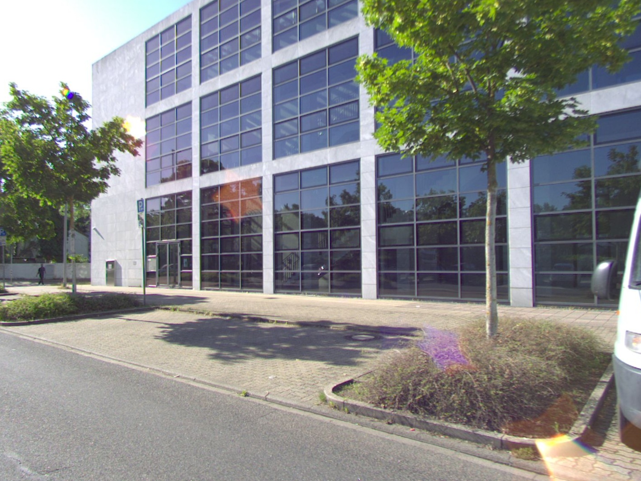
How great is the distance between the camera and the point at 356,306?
588 inches

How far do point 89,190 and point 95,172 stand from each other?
1.45 meters

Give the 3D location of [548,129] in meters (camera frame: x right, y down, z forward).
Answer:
(2.95, -1.40, 6.17)

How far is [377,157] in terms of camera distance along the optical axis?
1717 centimetres

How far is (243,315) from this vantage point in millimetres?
12366

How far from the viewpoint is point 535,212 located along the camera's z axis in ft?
46.3

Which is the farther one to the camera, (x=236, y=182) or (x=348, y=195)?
(x=348, y=195)

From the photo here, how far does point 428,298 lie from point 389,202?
468cm

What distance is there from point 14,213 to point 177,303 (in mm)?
13708

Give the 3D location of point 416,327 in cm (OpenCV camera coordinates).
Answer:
(209, 186, 1006)

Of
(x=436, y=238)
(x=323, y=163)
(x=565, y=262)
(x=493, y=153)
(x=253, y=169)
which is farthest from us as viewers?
(x=436, y=238)

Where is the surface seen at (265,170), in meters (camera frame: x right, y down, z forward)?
(-2.53, -3.11, 20.55)

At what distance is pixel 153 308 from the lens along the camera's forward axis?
14.3m

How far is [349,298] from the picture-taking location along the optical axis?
58.0ft

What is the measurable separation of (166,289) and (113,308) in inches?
455

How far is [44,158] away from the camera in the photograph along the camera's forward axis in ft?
40.4

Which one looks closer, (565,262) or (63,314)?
(63,314)

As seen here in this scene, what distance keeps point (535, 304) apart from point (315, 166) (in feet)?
31.3

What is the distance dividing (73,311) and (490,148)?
11707 millimetres

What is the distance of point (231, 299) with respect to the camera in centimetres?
1860

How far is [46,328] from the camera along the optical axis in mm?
10827

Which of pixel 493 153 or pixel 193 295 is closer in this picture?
pixel 493 153

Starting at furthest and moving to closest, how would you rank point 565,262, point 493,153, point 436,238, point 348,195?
point 436,238 > point 348,195 > point 565,262 > point 493,153
